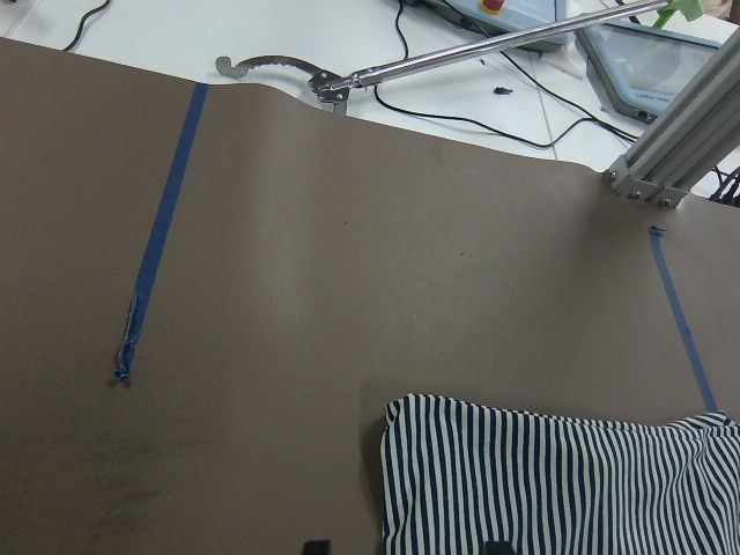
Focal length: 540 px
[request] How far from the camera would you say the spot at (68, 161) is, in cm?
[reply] Depth: 35 centimeters.
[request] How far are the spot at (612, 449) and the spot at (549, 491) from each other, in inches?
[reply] 2 inches
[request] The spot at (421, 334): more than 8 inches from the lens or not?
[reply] yes
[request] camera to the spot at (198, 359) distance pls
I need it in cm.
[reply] 31 centimeters from the camera.
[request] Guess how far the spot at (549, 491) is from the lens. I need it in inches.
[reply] About 12 inches.
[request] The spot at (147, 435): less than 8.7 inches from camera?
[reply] no
